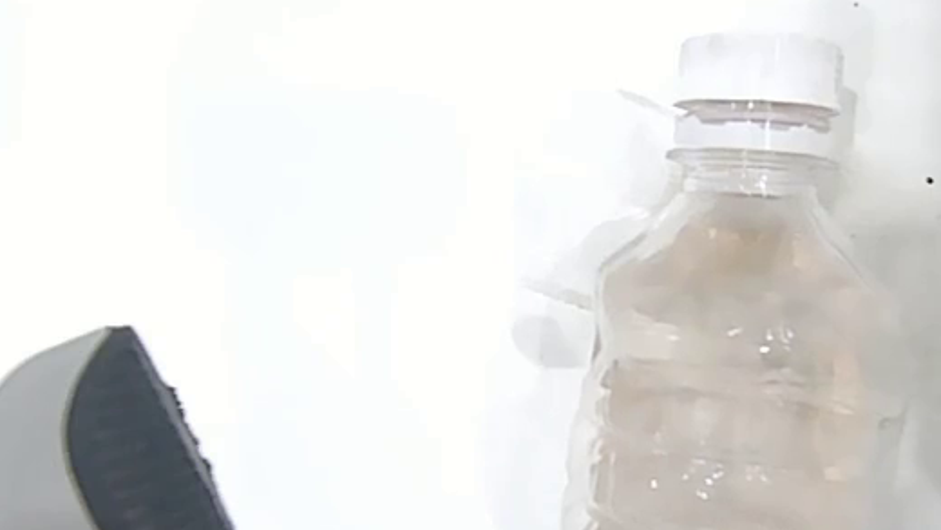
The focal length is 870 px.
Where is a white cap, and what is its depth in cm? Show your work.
Location: (779, 69)
Endpoints: (679, 66), (840, 76)
Span in the image = sqrt((840 - 679)^2 + (76 - 66)^2) = 161 px
Actual span: about 2.9 cm
Distance from the camera = focal length * actual span / span in the image = 870 * 2.9 / 161 = 15.7 cm
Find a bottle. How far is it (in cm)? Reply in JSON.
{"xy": [746, 373], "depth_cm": 15.1}
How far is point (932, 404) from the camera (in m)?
0.20
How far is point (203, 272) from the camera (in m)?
0.22
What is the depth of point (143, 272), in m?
0.22
